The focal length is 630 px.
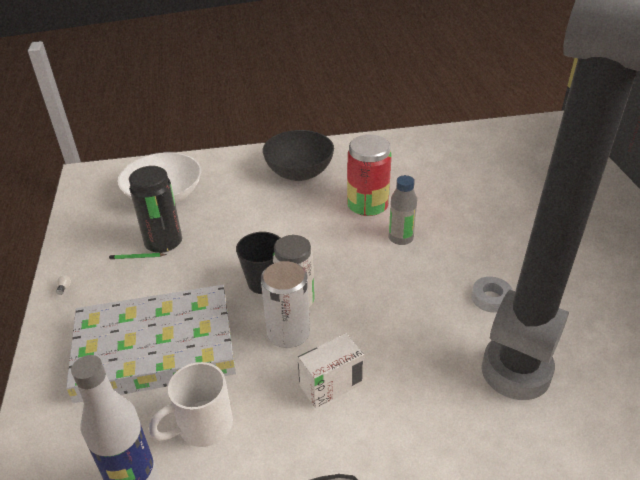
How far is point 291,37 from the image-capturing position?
357.3 cm

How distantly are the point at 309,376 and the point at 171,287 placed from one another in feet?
1.093

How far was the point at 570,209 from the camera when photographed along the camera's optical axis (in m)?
0.690

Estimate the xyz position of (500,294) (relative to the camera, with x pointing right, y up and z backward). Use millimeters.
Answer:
(290, -88, -1013)

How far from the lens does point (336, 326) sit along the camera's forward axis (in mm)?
974

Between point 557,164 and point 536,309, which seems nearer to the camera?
point 557,164

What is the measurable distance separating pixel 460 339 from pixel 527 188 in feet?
1.413

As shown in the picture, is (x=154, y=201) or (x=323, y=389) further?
(x=154, y=201)

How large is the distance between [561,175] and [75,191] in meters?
0.954

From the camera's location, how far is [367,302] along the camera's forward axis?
101.2 centimetres

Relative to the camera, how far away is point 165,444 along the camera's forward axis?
0.824 m

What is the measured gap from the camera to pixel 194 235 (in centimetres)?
115.1

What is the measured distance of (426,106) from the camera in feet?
9.602

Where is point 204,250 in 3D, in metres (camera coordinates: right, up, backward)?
(-0.205, -0.019, -1.118)

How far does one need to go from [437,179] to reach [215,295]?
1.754ft

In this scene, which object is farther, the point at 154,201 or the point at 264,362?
the point at 154,201

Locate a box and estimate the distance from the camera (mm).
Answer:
(153, 338), 916 mm

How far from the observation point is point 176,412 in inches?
30.97
